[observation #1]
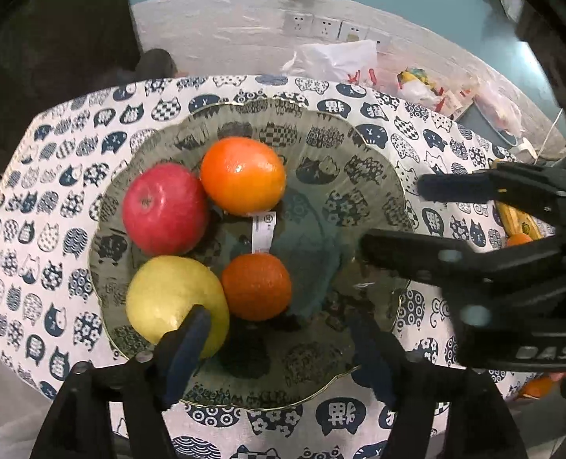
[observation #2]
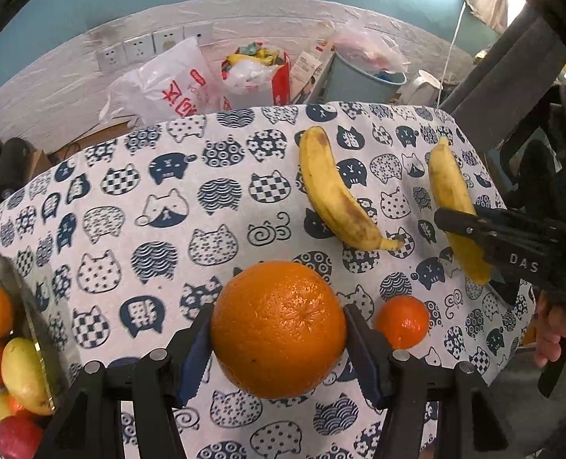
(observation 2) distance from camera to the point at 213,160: 223mm.
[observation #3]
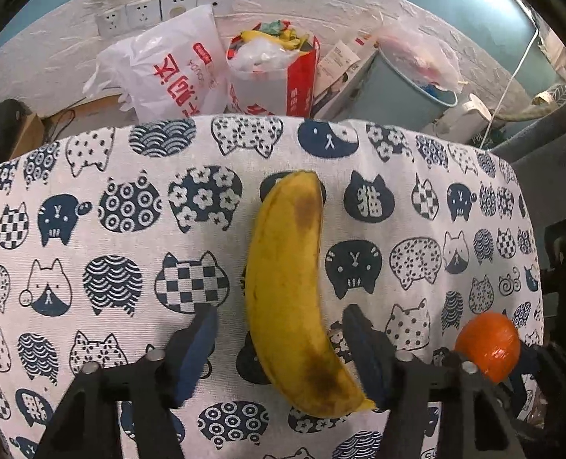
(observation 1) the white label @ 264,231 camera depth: 203mm.
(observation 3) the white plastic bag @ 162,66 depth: 357mm.
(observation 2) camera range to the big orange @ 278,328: 82mm.
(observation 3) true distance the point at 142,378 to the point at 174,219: 84mm.
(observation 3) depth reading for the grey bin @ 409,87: 397mm.
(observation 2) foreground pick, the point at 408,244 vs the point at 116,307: The point at 116,307.
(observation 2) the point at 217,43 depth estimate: 524mm.
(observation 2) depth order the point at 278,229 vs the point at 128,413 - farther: The point at 278,229.
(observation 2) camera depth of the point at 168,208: 198mm.
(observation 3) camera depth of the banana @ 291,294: 100mm.
